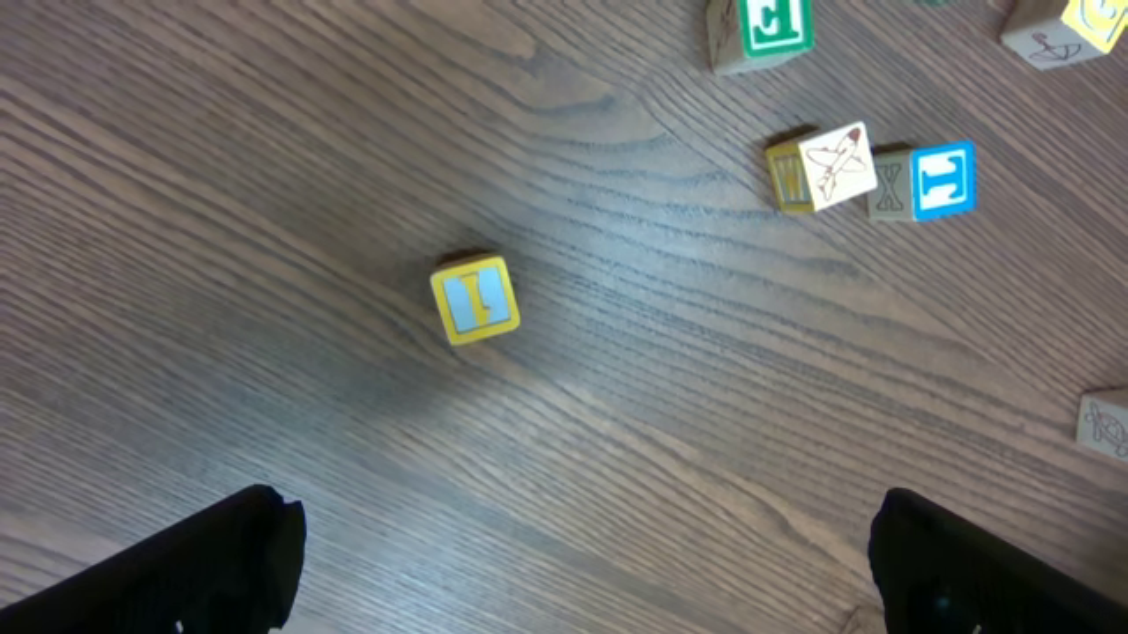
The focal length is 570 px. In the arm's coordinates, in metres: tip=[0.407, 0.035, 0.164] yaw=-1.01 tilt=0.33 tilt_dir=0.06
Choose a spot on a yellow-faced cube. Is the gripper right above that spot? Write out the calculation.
Yellow-faced cube: at (471, 287)
Where the gripper would land: (504, 331)
Offset right in the picture ≈ -0.014 m
Offset up in the picture ≈ 0.023 m
Picture right, in the arm's axes = (cos(yaw), sin(yaw)) = (cos(-1.01), sin(-1.01)) = (0.532, -0.847)
Picture up, in the arm's axes = (-sin(yaw), cos(yaw)) = (0.847, 0.532)
Move = offset right × picture right + offset up × picture up = -0.014 × (0.532, -0.847) + 0.023 × (0.847, 0.532) = (0.012, 0.024) m
New position = tip + move = (0.407, 0.035) + (0.012, 0.024) = (0.419, 0.059) m
Distance to move = √(0.012² + 0.024²) = 0.027 m
Lined up (within 0.02 m)? 0.027 ≥ 0.02, so no
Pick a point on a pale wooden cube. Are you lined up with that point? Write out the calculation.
Pale wooden cube: at (1102, 416)
Where the gripper would land: (504, 331)
Offset right in the picture ≈ 0.317 m
Offset up in the picture ≈ -0.050 m
Picture right, in the arm's axes = (cos(yaw), sin(yaw)) = (cos(-1.01), sin(-1.01)) = (0.532, -0.847)
Picture up, in the arm's axes = (-sin(yaw), cos(yaw)) = (0.847, 0.532)
Move = offset right × picture right + offset up × picture up = 0.317 × (0.532, -0.847) + (-0.050) × (0.847, 0.532) = (0.126, -0.295) m
New position = tip + move = (0.407, 0.035) + (0.126, -0.295) = (0.533, -0.260) m
Distance to move = √(0.126² + (-0.295)²) = 0.321 m
Lined up (within 0.02 m)? 0.321 ≥ 0.02, so no
